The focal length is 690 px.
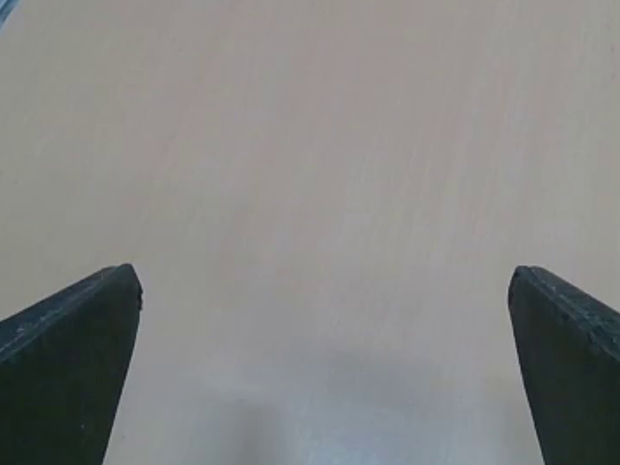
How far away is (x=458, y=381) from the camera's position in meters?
0.196

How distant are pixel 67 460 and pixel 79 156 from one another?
16.3cm

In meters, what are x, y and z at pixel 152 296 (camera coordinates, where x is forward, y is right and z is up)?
(0.227, -0.051, -0.021)

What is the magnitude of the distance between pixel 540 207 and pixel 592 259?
23 millimetres

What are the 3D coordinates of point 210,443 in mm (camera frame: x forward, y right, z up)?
(201, -28, -61)

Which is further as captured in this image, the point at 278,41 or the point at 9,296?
the point at 278,41

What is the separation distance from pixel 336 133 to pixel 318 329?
0.073 m

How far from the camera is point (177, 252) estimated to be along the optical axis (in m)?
0.232

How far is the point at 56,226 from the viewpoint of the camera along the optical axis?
246 millimetres

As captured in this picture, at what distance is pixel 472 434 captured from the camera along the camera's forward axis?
18.9cm

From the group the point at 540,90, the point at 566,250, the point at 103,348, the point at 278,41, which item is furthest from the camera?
the point at 278,41

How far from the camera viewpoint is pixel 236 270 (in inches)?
8.88

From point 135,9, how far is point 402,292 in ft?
0.564

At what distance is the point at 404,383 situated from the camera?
0.653ft

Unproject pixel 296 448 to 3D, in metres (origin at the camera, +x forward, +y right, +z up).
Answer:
(0.196, -0.004, -0.061)

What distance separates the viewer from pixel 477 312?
0.671ft

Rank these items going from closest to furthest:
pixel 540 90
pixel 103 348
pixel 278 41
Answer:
pixel 103 348, pixel 540 90, pixel 278 41

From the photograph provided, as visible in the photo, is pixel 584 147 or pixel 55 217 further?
pixel 55 217

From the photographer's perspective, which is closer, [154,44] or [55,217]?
[55,217]

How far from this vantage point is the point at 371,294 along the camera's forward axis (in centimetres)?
21.3

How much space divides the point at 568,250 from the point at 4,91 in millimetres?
226

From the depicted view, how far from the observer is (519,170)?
0.734 feet

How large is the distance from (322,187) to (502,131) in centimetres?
6.5
